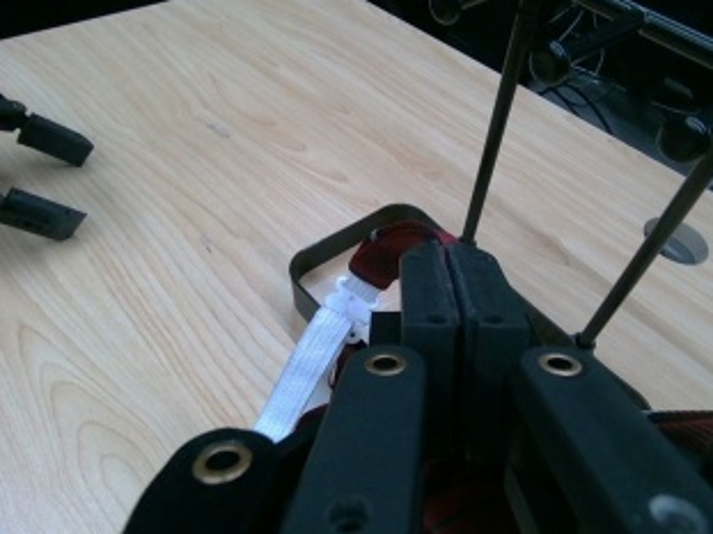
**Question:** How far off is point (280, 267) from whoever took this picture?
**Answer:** approximately 32.8 cm

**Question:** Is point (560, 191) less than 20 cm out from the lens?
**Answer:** no

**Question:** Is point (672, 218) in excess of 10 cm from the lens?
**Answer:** yes

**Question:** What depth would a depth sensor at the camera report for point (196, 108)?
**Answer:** approximately 43.7 cm

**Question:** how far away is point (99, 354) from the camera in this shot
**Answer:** approximately 28.4 cm

